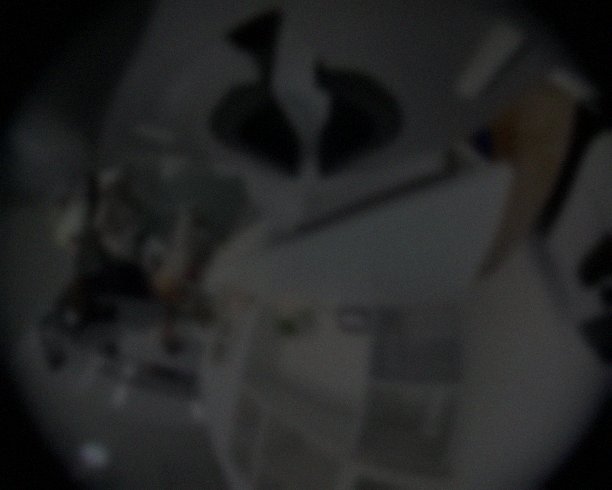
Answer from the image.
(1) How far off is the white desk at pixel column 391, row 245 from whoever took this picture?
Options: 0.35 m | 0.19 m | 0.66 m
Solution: 0.19 m
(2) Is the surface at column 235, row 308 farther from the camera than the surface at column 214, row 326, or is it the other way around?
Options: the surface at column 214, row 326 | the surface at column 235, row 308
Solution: the surface at column 214, row 326
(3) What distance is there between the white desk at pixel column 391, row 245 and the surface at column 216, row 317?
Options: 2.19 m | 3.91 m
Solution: 2.19 m
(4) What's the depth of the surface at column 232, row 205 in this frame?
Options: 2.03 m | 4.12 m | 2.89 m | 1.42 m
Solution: 1.42 m
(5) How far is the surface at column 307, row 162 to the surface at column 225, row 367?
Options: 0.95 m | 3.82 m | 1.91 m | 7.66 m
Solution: 1.91 m
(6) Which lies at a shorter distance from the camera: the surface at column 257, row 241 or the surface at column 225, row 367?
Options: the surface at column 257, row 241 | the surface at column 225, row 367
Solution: the surface at column 257, row 241
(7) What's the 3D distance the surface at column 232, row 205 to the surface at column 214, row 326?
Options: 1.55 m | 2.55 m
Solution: 1.55 m
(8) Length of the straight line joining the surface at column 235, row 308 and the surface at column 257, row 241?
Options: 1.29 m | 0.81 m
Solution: 1.29 m
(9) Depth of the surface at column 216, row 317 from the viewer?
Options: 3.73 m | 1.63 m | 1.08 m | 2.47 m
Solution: 1.63 m
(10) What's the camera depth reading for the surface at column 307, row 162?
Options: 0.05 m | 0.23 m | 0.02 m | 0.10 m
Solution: 0.10 m
